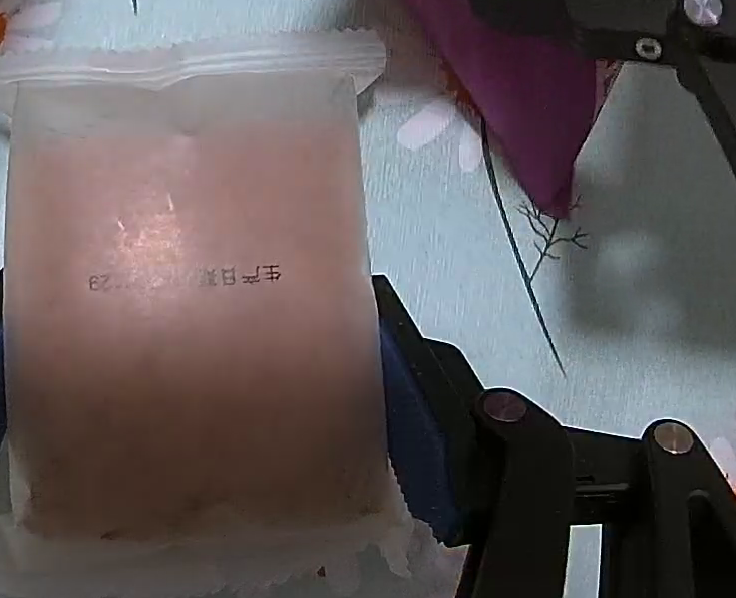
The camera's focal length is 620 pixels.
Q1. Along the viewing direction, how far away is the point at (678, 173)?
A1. Approx. 16.6 centimeters.

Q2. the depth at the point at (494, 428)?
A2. Approx. 8.5 centimeters.

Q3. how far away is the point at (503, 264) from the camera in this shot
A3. Approx. 14.5 centimeters.

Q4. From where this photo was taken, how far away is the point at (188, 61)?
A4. Approx. 10.4 centimeters.

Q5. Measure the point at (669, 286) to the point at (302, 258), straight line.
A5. Approx. 11.1 centimeters.

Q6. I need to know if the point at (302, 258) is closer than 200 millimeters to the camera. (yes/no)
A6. Yes.

